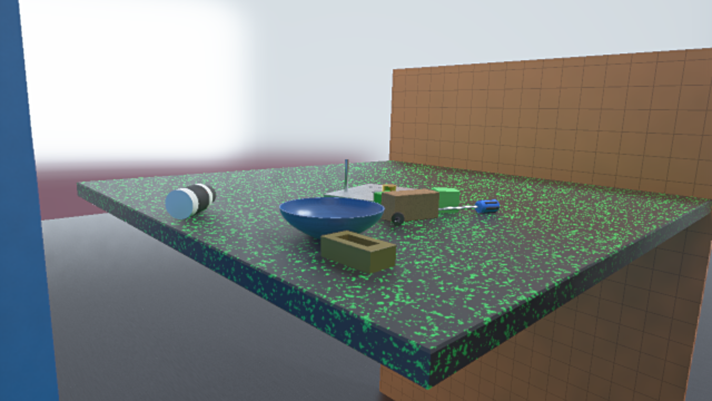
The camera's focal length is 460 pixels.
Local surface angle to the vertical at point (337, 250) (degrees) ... 0
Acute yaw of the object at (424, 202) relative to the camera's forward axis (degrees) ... 59
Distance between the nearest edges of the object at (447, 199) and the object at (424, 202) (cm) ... 2.7
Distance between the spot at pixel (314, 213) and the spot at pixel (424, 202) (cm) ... 16.8
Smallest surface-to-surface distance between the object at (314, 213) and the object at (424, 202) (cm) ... 4.5
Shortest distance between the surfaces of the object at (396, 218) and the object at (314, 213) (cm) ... 2.9
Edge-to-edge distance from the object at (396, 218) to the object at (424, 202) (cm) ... 0.8
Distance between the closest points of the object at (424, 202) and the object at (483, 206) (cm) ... 0.8
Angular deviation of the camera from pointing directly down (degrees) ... 79
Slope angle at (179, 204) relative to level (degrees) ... 90
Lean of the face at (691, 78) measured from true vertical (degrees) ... 0
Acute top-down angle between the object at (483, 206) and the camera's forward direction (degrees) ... 66
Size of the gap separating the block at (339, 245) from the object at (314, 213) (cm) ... 0.9
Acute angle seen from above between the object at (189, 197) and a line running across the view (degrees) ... 82
